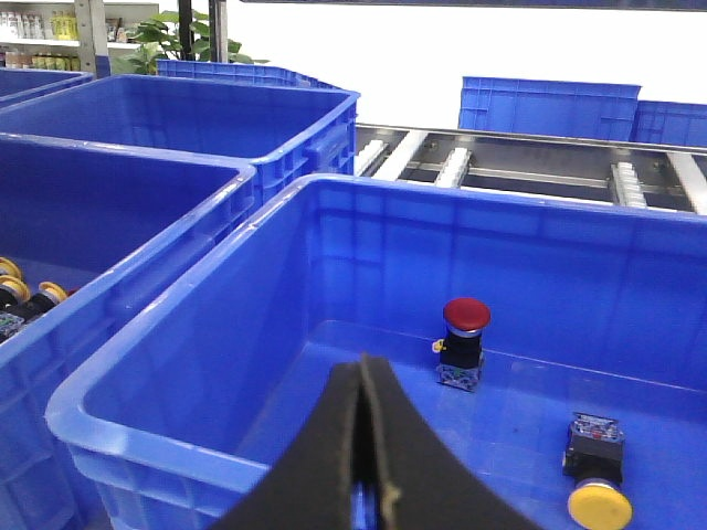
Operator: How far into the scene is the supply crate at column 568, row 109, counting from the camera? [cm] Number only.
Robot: 104.9
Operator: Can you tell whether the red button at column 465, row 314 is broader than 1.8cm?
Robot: yep
